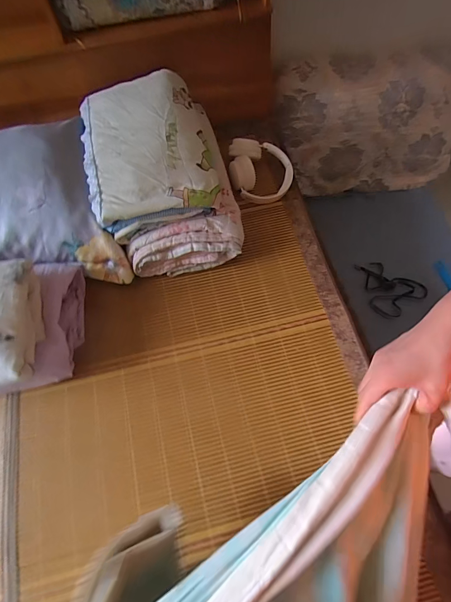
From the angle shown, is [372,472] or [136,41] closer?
[372,472]

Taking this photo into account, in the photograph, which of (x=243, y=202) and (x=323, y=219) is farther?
(x=323, y=219)

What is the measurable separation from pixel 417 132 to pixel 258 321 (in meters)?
0.94

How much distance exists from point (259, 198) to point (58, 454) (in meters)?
0.73

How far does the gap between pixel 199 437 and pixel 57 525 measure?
0.29 meters

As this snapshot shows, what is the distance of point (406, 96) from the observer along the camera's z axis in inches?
40.45

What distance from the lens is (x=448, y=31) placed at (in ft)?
3.52

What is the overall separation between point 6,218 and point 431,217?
134.6cm

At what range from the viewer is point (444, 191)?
1240 millimetres

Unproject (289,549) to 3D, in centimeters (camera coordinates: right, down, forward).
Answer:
(6.3, 24.5, 31.7)

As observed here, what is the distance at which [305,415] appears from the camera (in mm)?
657

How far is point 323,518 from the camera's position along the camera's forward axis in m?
0.32

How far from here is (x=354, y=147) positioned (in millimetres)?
1099

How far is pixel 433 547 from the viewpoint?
574mm

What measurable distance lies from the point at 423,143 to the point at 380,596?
130.6 cm

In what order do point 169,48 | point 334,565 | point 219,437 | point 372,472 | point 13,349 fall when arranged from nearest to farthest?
point 372,472, point 334,565, point 13,349, point 219,437, point 169,48

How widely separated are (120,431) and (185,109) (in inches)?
28.68

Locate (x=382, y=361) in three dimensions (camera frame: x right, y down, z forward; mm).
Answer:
(172, 66, 351)

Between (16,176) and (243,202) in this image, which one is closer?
(16,176)

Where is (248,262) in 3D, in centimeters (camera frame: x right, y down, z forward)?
(5.6, -9.6, 79.9)

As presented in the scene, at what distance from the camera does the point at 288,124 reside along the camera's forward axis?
40.09 inches

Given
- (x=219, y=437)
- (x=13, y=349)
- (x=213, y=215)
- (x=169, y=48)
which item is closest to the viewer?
(x=13, y=349)

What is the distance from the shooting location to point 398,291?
111.0 cm
